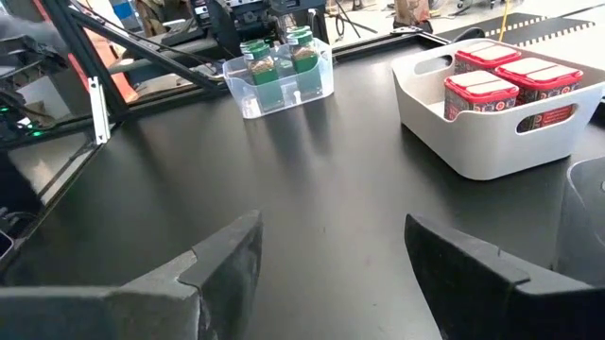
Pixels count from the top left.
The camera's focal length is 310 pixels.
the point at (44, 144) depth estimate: 70.9cm
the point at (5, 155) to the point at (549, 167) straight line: 102.0cm
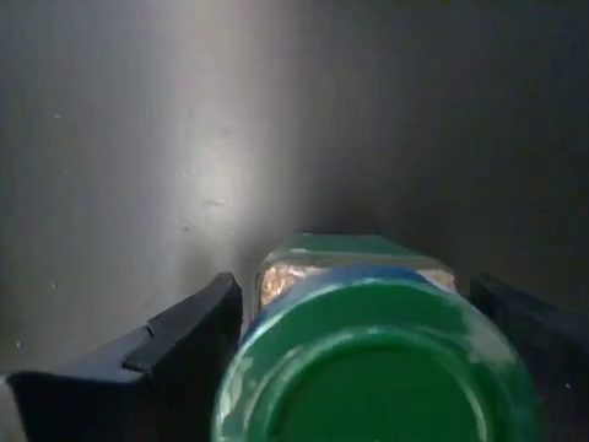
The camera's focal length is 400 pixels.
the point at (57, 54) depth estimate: 14.6cm
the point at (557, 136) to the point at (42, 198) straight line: 19.1cm
